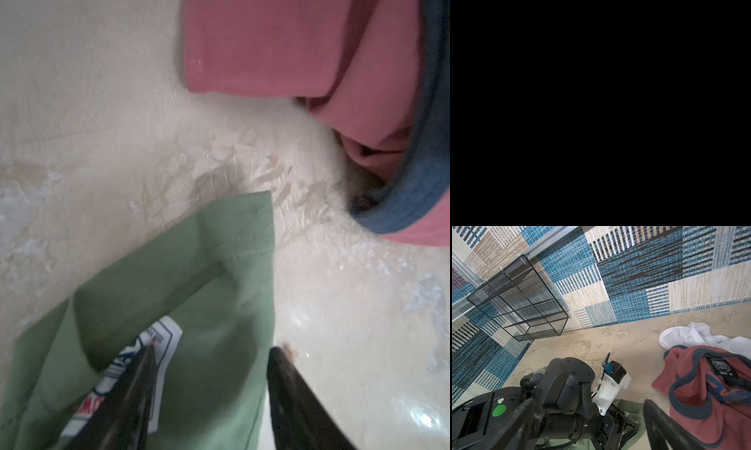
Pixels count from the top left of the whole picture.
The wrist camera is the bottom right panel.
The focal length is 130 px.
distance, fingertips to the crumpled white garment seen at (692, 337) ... 37.3 cm
